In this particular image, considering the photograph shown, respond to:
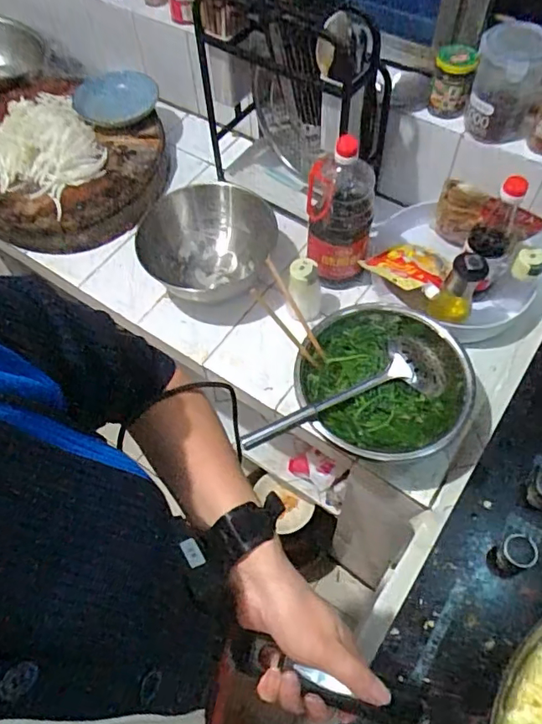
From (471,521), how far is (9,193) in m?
0.859

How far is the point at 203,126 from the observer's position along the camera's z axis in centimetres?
108.0

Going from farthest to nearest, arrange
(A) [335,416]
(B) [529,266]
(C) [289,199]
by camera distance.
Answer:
(C) [289,199]
(B) [529,266]
(A) [335,416]

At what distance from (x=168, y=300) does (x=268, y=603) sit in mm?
603

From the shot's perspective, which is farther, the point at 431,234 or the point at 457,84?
the point at 431,234

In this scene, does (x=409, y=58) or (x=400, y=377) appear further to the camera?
(x=409, y=58)

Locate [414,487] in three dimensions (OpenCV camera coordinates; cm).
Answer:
(20.2, 17.7, 75.6)

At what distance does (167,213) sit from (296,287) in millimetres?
245

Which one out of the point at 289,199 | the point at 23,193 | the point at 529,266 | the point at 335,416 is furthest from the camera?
the point at 289,199

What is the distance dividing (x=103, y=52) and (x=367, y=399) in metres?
0.875

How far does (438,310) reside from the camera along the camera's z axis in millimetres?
828

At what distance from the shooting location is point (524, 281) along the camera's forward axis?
862 mm

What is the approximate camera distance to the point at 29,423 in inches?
11.13

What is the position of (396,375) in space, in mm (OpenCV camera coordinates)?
(169, 19, 719)

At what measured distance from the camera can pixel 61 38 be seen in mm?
1068

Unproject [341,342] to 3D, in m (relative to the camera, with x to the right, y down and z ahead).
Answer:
(0.101, -0.028, 0.766)

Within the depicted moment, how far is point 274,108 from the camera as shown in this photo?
0.929 meters

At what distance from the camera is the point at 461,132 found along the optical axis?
867 mm

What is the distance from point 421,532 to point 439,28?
83.8 cm

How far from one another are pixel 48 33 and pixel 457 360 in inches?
39.96

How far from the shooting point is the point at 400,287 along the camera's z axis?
2.626 feet

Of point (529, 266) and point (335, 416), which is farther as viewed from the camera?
point (529, 266)

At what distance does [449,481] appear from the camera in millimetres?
765
